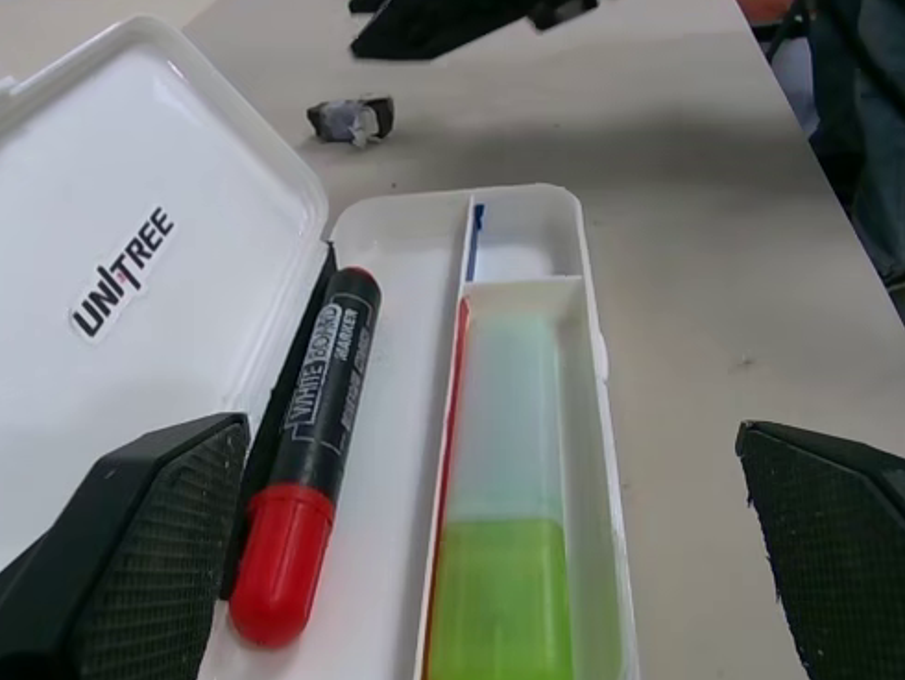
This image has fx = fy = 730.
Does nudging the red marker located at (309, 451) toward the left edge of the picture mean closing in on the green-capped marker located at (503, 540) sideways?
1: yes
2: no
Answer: 2
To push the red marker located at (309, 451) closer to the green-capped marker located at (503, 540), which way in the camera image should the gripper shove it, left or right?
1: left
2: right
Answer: 2
